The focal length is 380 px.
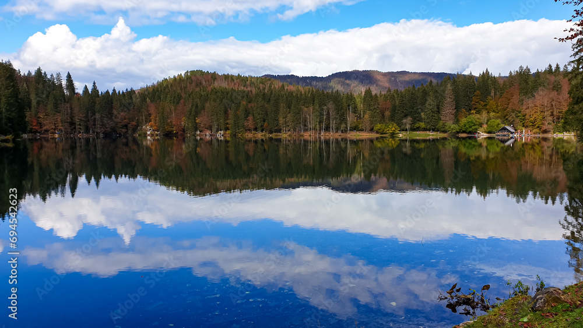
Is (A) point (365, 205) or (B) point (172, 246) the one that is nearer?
(B) point (172, 246)

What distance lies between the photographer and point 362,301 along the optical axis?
9.40 metres

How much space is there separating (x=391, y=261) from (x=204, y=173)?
78.6 ft

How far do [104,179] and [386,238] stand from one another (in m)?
24.6

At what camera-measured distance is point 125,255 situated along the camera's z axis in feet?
42.9

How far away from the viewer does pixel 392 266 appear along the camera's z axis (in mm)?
11586

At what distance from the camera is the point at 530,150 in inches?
2076

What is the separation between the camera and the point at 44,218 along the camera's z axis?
1808cm

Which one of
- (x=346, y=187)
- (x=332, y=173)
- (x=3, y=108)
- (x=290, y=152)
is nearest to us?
(x=346, y=187)

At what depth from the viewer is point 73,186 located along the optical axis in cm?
2670

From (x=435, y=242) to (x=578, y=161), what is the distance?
113 feet

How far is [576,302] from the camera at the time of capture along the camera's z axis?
7117mm

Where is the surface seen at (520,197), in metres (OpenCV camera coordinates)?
(13.16, 1.91, 22.03)

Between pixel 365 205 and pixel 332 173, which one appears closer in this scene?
pixel 365 205

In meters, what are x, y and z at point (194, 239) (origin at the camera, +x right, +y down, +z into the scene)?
(-3.72, 2.91, 14.73)

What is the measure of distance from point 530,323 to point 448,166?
3248cm

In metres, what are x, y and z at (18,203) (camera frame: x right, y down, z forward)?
(-14.91, 2.17, 21.02)

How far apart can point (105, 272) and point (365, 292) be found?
772 cm

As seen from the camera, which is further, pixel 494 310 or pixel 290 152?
pixel 290 152

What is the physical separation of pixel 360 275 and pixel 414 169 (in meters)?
26.4

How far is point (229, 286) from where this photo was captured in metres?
10.4

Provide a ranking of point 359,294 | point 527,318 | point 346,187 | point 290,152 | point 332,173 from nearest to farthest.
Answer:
point 527,318
point 359,294
point 346,187
point 332,173
point 290,152

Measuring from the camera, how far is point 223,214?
61.3ft
